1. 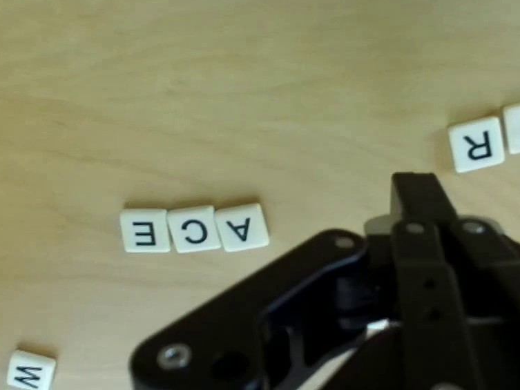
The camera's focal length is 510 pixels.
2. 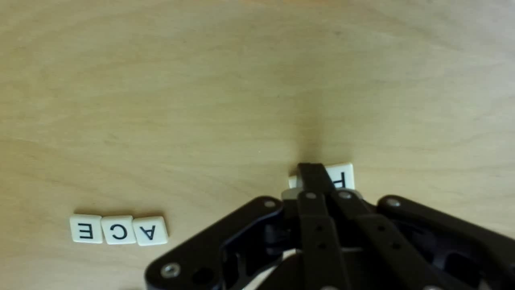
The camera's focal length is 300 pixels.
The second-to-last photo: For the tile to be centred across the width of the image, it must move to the left.
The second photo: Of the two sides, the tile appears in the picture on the left.
